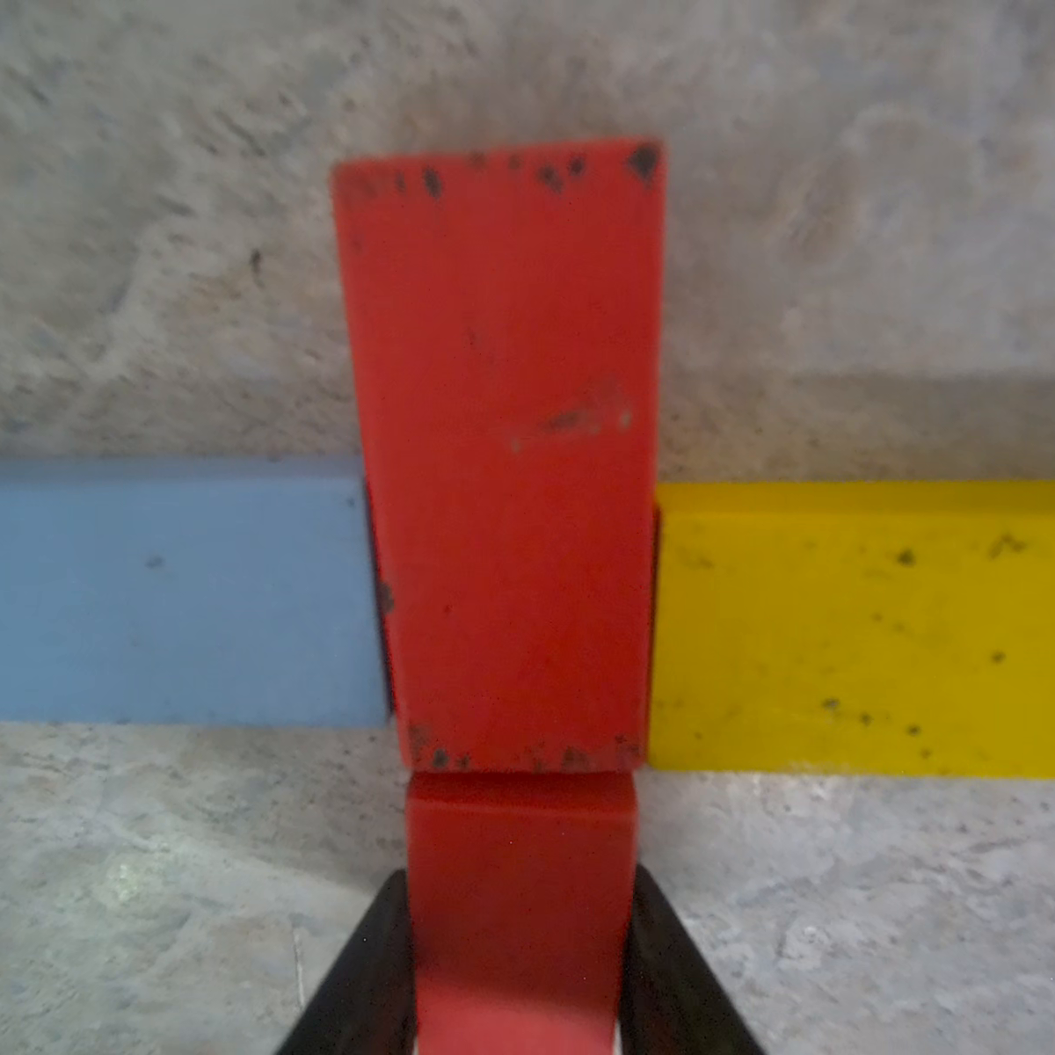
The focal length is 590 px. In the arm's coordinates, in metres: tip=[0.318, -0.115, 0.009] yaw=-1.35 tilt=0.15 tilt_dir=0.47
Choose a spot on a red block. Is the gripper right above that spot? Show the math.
Red block: pixel (524, 895)
Where the gripper would land: (521, 886)
Gap right in the picture: about 0.000 m
Gap up in the picture: about 0.015 m
Picture right, in the arm's axes = (cos(yaw), sin(yaw)) = (cos(-1.35), sin(-1.35)) = (0.219, -0.976)
Picture up, in the arm's axes = (-sin(yaw), cos(yaw)) = (0.976, 0.219)
Move = gap right * picture right + gap up * picture up = 0.000 * (0.219, -0.976) + 0.015 * (0.976, 0.219) = (0.015, 0.003) m
New position = tip + move = (0.318, -0.115) + (0.015, 0.003) = (0.333, -0.112) m
Distance to move = sqrt(0.015^2 + 0.003^2) = 0.015 m
Lined up (within 0.02 m)? 0.015 < 0.02, so yes
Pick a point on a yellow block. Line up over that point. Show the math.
Yellow block: pixel (961, 629)
Where the gripper would land: (521, 886)
Gap right in the picture: about 0.047 m
Gap up in the picture: about 0.051 m
Picture right, in the arm's axes = (cos(yaw), sin(yaw)) = (cos(-1.35), sin(-1.35)) = (0.219, -0.976)
Picture up, in the arm's axes = (-sin(yaw), cos(yaw)) = (0.976, 0.219)
Move = gap right * picture right + gap up * picture up = 0.047 * (0.219, -0.976) + 0.051 * (0.976, 0.219) = (0.060, -0.035) m
New position = tip + move = (0.318, -0.115) + (0.060, -0.035) = (0.378, -0.150) m
Distance to move = sqrt(0.060^2 + (-0.035)^2) = 0.069 m
Lined up to begin with (within 0.02 m)? 0.069 >= 0.02, so no
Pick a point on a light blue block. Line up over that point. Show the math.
Light blue block: pixel (112, 594)
Where the gripper would land: (521, 886)
Gap right in the picture: about -0.046 m
Gap up in the picture: about 0.053 m
Picture right, in the arm's axes = (cos(yaw), sin(yaw)) = (cos(-1.35), sin(-1.35)) = (0.219, -0.976)
Picture up, in the arm's axes = (-sin(yaw), cos(yaw)) = (0.976, 0.219)
Move = gap right * picture right + gap up * picture up = -0.046 * (0.219, -0.976) + 0.053 * (0.976, 0.219) = (0.042, 0.057) m
New position = tip + move = (0.318, -0.115) + (0.042, 0.057) = (0.360, -0.058) m
Distance to move = sqrt(0.042^2 + 0.057^2) = 0.071 m
Lined up to begin with (within 0.02 m)? 0.071 >= 0.02, so no
